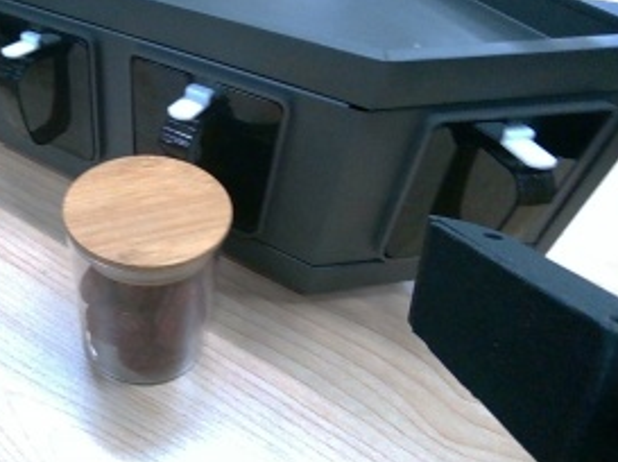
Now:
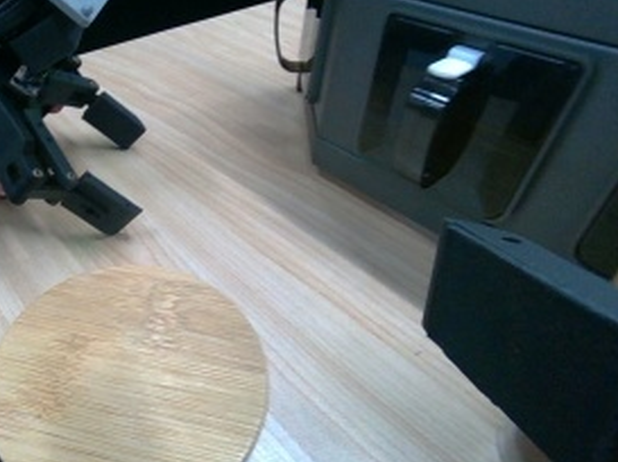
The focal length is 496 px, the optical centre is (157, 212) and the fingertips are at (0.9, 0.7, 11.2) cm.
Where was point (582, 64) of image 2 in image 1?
[87, 41]
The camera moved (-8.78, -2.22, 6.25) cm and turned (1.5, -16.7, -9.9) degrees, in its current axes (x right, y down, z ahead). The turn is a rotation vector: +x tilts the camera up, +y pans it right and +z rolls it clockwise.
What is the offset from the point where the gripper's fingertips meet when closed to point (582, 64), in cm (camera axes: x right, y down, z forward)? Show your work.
Match in image 1: (87, 41)
Lens distortion: small
Without the rotation = (87, 41) rotated by (-1.5, 16.7, 9.9) degrees = (261, 57)
Shift in x = 261 − 582 = -321 px
Pixels from centre = 261 − 157 = 104 px
Depth = (focal length × move right − pixels from centre × move ahead) / shift = (496 × (-8.78) − 104 × 6.25) / (-321) = (-4354.88 − 650) / (-321) = -5004.88 / (-321) = 15.6 cm
Right of the camera = (x − centre x) × depth / focal length = (582 − 157) × 15.6 / 496 = 13.4 cm
Down from the camera = (y − centre y) × depth / focal length = (64 − 212) × 15.6 / 496 = -4.7 cm
Offset = (right, down, depth) − fingertips = (13.4, -4.7, 15.6) − (0.9, 0.7, 11.2) = (12.5, -5.4, 4.4) cm
Is that point where the fingertips would close? no
